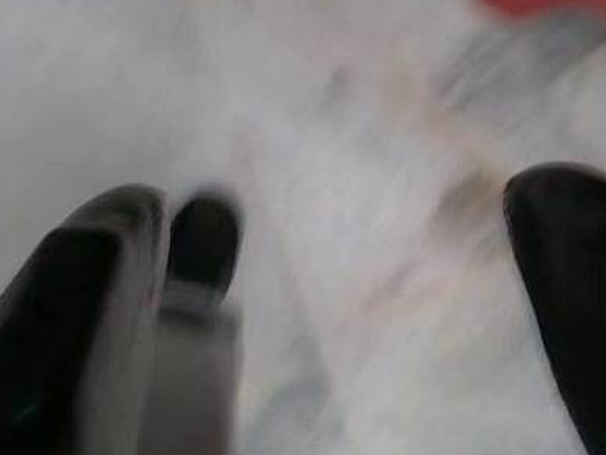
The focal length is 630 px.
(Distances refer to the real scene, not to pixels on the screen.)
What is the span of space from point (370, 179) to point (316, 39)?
15.2 centimetres

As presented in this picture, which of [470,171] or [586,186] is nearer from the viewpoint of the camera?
[586,186]

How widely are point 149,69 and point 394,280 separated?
0.333m

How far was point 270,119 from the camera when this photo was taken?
0.641 meters

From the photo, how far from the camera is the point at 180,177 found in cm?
64.2

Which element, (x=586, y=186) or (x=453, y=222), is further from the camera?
(x=453, y=222)

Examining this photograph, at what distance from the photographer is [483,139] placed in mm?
665

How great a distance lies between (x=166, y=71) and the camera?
62.4cm

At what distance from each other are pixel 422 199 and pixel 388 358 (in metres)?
0.171

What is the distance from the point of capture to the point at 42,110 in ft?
2.025

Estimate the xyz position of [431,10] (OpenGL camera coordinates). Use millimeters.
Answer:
(129, 219, -638)

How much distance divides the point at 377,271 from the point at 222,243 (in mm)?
167

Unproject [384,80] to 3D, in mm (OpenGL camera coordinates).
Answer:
(82, 150, -646)

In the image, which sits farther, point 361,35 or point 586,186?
point 361,35

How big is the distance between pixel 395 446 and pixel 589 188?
26.21 inches

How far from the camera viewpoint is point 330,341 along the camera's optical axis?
0.682m

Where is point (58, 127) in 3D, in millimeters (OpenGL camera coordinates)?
(-251, 102, -622)

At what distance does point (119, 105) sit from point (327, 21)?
0.228m

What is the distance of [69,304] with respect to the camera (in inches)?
2.47

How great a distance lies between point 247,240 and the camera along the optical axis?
0.658m

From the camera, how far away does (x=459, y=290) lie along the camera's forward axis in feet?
2.253
